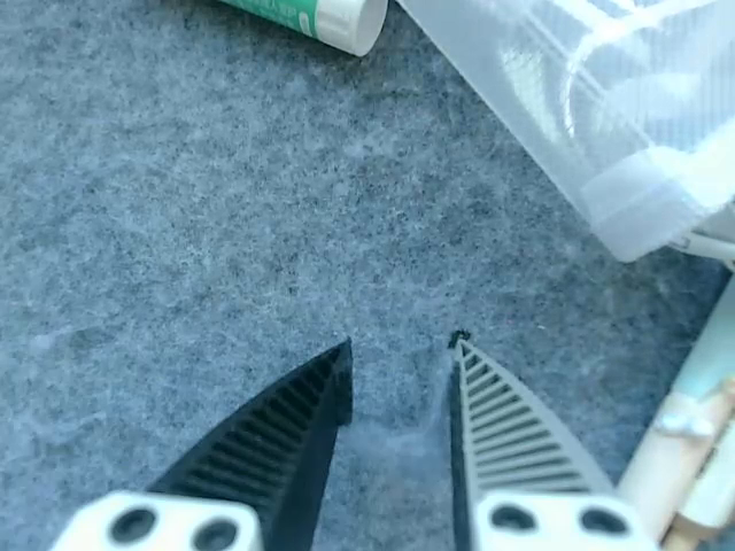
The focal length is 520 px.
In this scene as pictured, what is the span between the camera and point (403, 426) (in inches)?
5.28

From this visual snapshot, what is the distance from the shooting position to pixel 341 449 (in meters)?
0.135

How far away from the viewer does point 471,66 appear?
0.472 feet

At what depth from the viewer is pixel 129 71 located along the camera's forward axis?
161mm

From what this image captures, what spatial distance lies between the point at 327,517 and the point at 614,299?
0.091 meters

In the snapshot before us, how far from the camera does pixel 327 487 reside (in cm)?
13.4

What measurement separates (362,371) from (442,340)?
23mm

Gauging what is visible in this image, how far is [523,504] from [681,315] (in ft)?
0.265

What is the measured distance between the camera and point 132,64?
161mm

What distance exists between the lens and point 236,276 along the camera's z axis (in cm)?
14.6

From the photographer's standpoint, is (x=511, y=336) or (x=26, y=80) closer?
(x=511, y=336)

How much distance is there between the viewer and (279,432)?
0.321ft

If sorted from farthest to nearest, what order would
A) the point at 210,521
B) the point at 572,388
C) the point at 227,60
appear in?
the point at 227,60 > the point at 572,388 > the point at 210,521

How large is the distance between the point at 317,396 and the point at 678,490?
83mm

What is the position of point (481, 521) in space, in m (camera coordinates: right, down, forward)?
(0.016, 0.035, 0.073)

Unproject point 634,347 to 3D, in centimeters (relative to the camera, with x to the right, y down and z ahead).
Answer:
(6.6, 1.8, 12.9)

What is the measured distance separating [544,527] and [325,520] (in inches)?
3.01

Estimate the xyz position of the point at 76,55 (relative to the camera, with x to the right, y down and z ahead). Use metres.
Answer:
(-0.092, -0.069, 0.164)

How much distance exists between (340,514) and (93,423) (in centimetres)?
7.3

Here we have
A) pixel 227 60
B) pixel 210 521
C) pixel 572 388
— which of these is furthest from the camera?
pixel 227 60

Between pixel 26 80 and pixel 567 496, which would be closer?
pixel 567 496

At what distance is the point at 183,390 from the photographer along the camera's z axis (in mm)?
143
